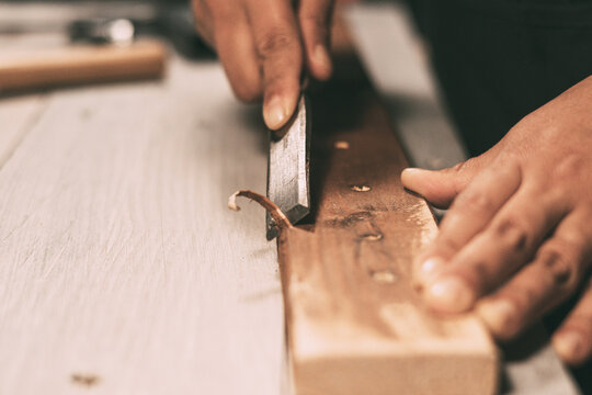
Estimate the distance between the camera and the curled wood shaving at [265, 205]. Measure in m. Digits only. 0.424
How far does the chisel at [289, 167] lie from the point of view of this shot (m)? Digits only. 0.447
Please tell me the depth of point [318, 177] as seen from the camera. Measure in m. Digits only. 0.466
